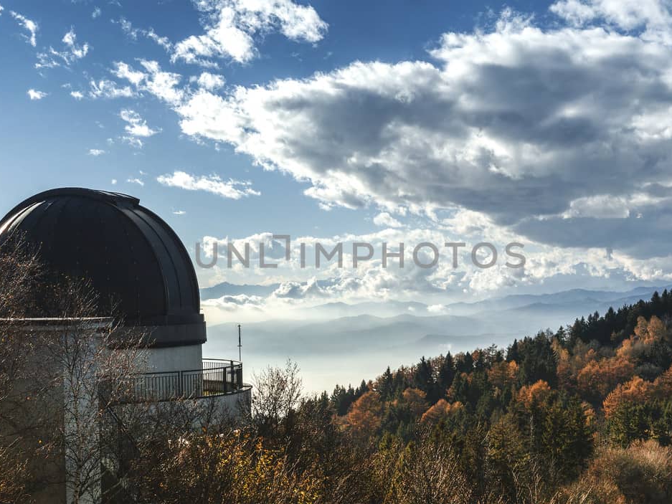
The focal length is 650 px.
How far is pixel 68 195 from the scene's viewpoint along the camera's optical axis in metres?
24.1

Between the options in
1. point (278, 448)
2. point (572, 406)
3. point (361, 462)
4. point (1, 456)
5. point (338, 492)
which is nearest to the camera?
point (1, 456)

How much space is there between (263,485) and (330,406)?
88.7ft

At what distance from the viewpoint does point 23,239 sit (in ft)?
70.6

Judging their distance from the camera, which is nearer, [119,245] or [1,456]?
[1,456]

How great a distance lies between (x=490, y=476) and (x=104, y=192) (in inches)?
1262

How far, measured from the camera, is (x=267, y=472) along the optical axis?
15.9 metres

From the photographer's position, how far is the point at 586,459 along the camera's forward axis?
52.0 m

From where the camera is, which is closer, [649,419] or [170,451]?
[170,451]

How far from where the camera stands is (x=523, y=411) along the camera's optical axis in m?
63.9

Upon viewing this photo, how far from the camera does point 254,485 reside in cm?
1481

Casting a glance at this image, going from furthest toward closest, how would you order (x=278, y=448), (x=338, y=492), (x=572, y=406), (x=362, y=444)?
(x=572, y=406)
(x=362, y=444)
(x=278, y=448)
(x=338, y=492)

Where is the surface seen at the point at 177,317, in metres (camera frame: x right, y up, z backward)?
(-5.66, -2.34, -23.33)

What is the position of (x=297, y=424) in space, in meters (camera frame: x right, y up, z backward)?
(-1.49, -6.66, -25.07)

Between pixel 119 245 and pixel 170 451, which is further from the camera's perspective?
pixel 119 245

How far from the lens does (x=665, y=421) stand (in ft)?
212

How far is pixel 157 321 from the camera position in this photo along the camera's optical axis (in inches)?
891

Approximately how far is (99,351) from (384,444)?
3872 cm

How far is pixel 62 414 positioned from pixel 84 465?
4.63ft

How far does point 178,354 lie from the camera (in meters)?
23.2

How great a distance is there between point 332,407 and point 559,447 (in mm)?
21201

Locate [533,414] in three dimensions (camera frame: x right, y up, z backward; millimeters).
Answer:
(18526, -15226, -59838)

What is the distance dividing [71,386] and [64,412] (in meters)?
0.71
